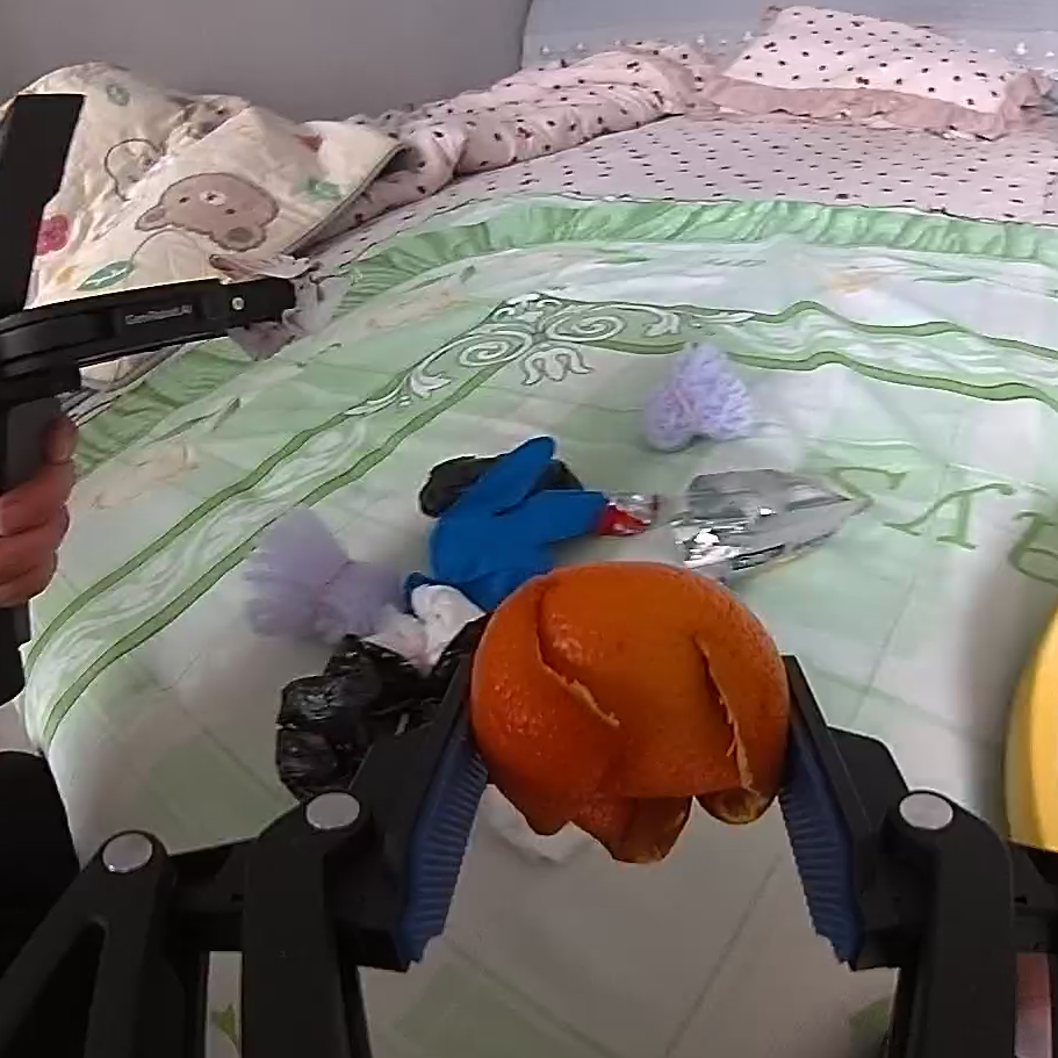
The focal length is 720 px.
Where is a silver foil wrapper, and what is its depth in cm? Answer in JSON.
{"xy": [733, 522], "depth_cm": 32.7}
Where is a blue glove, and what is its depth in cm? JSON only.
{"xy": [495, 538], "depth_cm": 33.9}
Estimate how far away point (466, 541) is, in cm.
33.3
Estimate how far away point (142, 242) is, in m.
0.839
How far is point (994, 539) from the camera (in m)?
0.332
